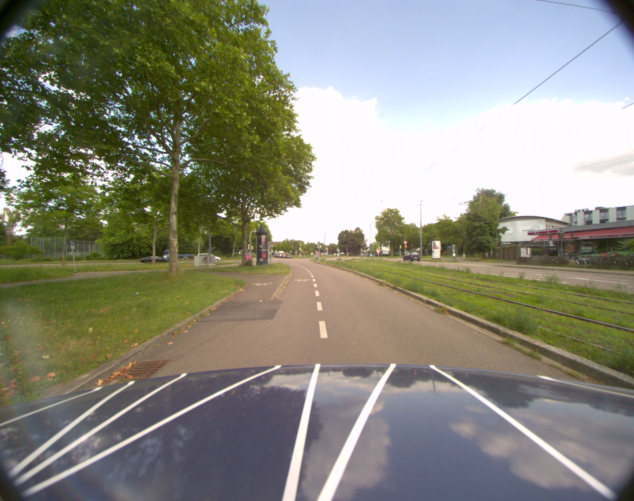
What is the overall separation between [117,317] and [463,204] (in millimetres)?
50269

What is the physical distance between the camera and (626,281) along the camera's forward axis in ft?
40.7

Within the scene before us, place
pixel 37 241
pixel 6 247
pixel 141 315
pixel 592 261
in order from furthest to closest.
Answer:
pixel 37 241
pixel 6 247
pixel 592 261
pixel 141 315

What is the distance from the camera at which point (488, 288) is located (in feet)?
32.3

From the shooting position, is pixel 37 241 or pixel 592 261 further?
pixel 37 241

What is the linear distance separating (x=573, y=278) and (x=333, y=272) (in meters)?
15.1

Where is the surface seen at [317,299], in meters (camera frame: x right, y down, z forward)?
(-0.03, 1.63, 7.90)

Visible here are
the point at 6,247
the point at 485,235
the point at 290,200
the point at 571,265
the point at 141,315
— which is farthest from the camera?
the point at 6,247

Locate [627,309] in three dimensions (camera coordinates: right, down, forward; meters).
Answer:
(8.43, 1.54, 6.07)

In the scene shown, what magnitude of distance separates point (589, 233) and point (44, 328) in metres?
37.4

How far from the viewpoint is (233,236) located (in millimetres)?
60557

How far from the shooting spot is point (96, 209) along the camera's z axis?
25.8 m

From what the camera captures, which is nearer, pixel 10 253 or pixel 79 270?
pixel 79 270

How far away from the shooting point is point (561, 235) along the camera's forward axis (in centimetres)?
2197

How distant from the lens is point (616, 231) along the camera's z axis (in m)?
20.2

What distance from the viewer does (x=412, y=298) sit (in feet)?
23.5

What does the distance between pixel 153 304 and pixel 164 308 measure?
658 mm

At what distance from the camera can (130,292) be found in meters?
7.86

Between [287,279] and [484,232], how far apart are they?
37.1 metres

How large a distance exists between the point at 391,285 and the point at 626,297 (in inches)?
279

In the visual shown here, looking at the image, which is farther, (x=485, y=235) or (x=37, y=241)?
(x=37, y=241)

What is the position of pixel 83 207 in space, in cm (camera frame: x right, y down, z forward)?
(-2963, -569, 2805)

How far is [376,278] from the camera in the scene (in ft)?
37.5
